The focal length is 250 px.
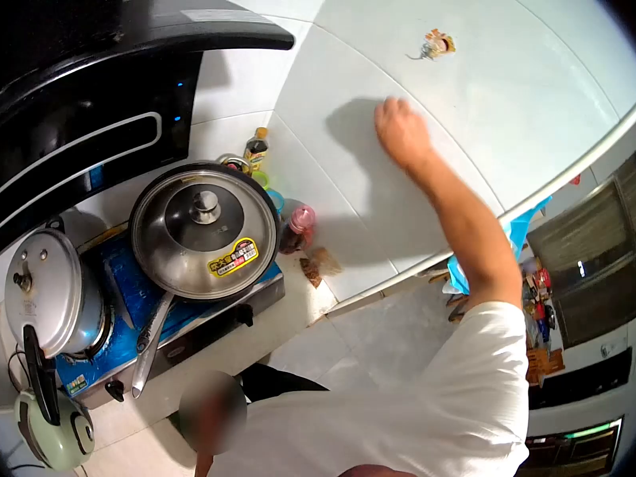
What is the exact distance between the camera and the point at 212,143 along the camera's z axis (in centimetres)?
62.6

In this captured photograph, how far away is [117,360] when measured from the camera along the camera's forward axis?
356mm

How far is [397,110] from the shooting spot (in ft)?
1.11

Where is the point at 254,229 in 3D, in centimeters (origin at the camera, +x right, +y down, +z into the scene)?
(-13.5, -1.9, 51.4)

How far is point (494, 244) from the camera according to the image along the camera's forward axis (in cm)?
26.5

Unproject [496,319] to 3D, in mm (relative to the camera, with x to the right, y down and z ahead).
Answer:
(207, 91, 215)

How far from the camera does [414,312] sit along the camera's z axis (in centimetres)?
177.9

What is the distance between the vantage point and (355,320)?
5.227 feet

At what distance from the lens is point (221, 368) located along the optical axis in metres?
0.56

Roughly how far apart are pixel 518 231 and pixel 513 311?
0.21 meters

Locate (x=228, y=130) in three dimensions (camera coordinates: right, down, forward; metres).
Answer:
(-0.253, -0.314, 0.621)

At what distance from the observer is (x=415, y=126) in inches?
13.25

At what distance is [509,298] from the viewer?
245 millimetres
